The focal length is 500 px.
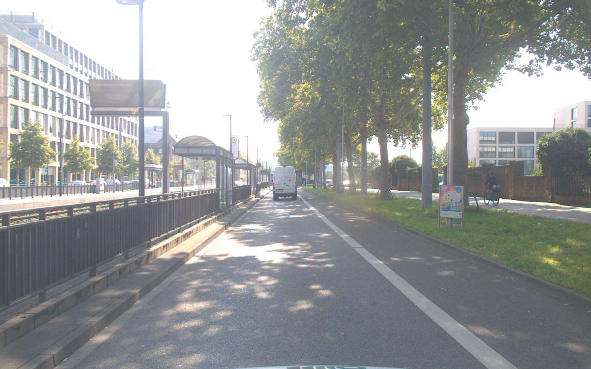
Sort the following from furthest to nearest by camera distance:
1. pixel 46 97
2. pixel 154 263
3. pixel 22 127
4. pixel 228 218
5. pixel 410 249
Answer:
1. pixel 46 97
2. pixel 22 127
3. pixel 228 218
4. pixel 410 249
5. pixel 154 263

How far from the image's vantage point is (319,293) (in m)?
6.82

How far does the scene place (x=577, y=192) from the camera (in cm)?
2640

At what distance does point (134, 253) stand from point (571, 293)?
21.9 feet

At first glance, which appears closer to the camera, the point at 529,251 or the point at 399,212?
the point at 529,251

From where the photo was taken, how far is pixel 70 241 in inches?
233

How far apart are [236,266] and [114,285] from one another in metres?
2.70

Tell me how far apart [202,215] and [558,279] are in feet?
36.1

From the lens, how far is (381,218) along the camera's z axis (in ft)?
60.5

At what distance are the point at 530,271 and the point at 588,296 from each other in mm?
1785

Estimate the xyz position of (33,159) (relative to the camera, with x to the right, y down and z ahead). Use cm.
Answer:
(-3142, -251, 5847)

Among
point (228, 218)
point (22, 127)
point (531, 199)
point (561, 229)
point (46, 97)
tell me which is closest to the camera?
point (561, 229)

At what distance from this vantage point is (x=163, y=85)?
38.1 feet

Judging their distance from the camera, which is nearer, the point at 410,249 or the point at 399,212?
the point at 410,249

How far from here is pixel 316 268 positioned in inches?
346

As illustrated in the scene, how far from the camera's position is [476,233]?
12514mm

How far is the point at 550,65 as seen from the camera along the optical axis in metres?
22.8

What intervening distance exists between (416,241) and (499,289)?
5.23 m

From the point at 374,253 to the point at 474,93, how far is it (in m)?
30.5

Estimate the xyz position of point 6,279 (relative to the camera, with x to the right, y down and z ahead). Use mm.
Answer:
(-2659, 846, 4491)

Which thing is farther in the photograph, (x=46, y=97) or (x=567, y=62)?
(x=46, y=97)

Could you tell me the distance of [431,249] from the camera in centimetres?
1097

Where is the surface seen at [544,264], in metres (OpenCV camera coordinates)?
(4.00, 1.30, 8.14)
